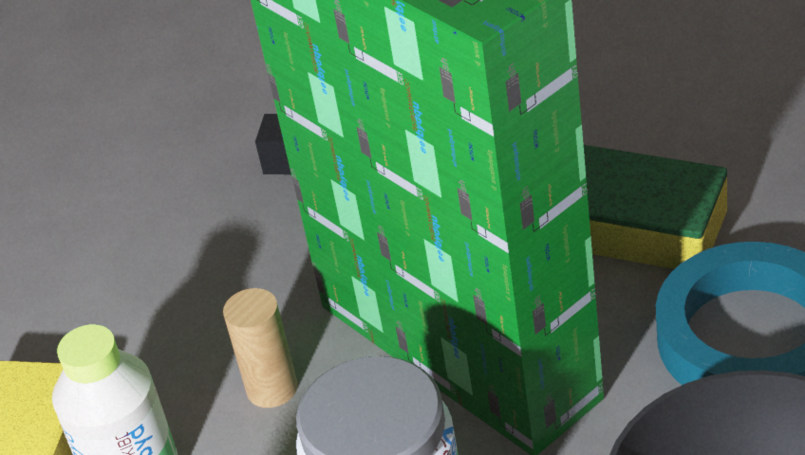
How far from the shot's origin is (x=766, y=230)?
1056 mm

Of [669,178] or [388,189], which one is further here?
[669,178]

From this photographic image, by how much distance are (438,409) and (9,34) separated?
0.637 meters

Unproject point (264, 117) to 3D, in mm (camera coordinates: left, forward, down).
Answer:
(92, 1156, -73)

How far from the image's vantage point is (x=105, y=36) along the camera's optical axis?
1.298 m

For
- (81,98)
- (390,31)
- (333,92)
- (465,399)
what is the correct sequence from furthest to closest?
(81,98)
(465,399)
(333,92)
(390,31)

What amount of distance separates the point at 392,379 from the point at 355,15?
175mm

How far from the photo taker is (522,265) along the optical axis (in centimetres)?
85.9

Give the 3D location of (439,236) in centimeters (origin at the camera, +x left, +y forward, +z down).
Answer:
(-1.9, 89.1, 0.5)

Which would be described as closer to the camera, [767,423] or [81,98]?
[767,423]

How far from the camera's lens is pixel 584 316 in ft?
3.021

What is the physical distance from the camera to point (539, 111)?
0.811m

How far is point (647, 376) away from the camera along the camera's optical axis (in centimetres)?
98.4

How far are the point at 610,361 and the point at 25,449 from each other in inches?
13.07

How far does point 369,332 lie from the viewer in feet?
3.362

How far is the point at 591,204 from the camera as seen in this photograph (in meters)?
1.042

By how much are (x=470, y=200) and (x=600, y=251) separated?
0.228 m
